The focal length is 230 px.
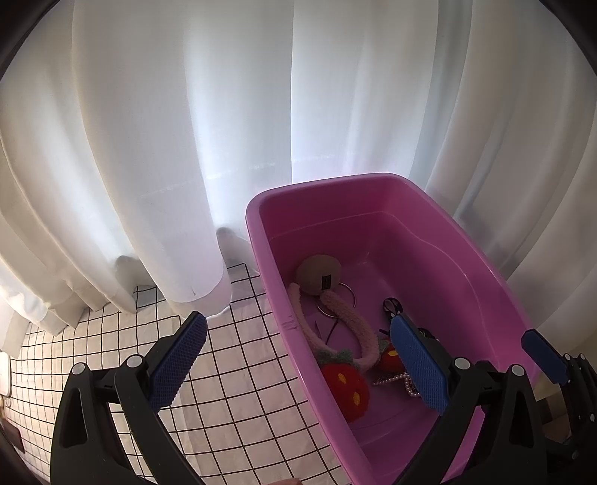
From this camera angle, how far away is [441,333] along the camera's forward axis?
295 mm

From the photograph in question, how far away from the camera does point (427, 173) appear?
0.362m

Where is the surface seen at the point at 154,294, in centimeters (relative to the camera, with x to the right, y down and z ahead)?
(-28.0, 9.9, 37.6)

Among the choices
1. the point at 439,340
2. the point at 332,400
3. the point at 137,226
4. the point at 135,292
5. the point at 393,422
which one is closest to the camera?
the point at 332,400

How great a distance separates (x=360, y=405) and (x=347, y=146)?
0.330m

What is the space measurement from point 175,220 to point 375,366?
33.2cm

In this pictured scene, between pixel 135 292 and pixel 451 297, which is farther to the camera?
pixel 135 292

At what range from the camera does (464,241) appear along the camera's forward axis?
0.800 ft

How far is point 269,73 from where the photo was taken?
0.614ft

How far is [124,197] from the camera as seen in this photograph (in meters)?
0.167

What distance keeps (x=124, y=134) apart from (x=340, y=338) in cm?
37.9

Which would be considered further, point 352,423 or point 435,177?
point 435,177

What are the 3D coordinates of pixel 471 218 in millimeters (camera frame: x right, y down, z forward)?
(366, -54, 386)

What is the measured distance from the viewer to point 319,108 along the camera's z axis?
0.257 m

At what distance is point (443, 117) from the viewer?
30.0 centimetres

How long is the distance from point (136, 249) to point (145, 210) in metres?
0.068

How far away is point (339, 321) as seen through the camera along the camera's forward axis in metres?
0.359

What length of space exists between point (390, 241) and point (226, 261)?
0.305m

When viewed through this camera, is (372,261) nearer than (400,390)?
No

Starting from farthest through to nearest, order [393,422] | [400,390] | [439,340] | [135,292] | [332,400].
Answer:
[135,292] → [439,340] → [400,390] → [393,422] → [332,400]

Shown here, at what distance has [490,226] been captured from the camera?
1.105 ft

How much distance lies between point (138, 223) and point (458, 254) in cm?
38.3

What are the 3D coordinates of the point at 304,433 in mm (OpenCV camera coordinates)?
(8, 265, 239)
